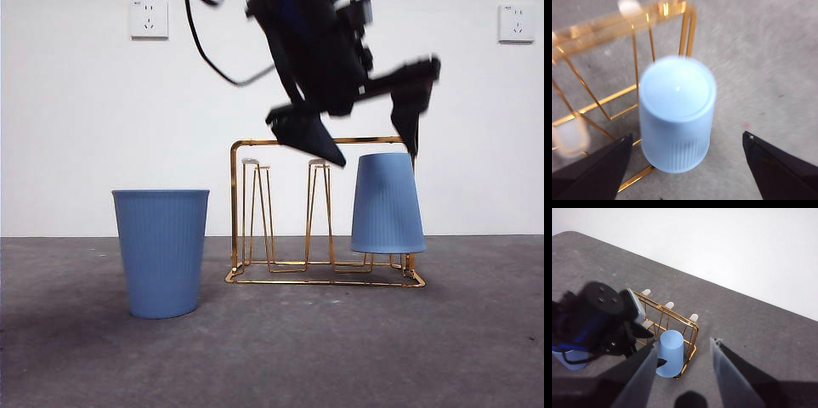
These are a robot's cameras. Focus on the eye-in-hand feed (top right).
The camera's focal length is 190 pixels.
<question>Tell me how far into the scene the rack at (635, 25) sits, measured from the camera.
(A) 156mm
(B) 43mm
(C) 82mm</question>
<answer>(A)</answer>
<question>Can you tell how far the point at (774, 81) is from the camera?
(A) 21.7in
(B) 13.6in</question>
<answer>(B)</answer>
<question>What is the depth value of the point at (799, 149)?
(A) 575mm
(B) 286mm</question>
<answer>(B)</answer>
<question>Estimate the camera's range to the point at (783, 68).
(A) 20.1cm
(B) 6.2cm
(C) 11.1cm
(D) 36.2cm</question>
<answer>(D)</answer>
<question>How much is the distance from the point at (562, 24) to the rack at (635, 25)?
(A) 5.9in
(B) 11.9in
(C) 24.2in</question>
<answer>(B)</answer>
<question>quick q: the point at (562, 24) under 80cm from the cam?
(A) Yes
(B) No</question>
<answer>(A)</answer>
